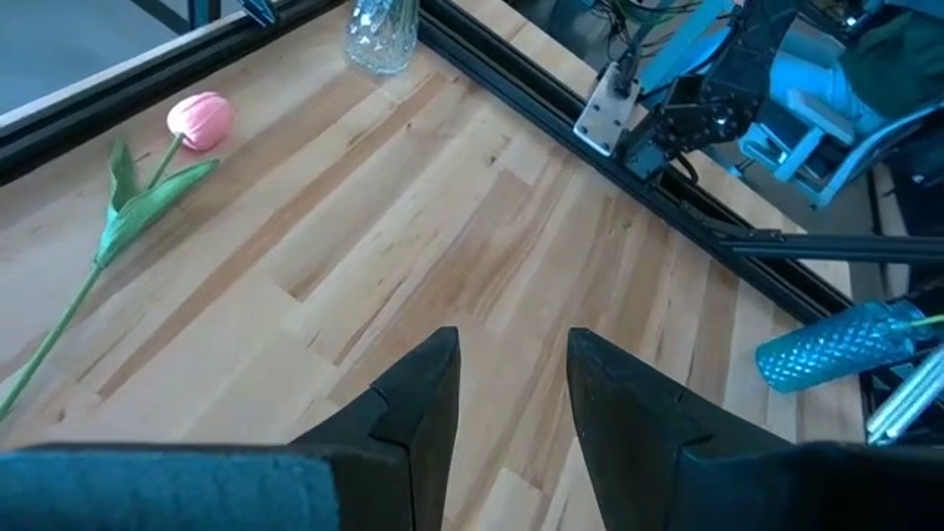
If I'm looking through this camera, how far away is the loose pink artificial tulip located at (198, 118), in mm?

Close to 339 mm.

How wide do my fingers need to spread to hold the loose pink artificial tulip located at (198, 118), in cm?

Best guess: 4.2 cm.

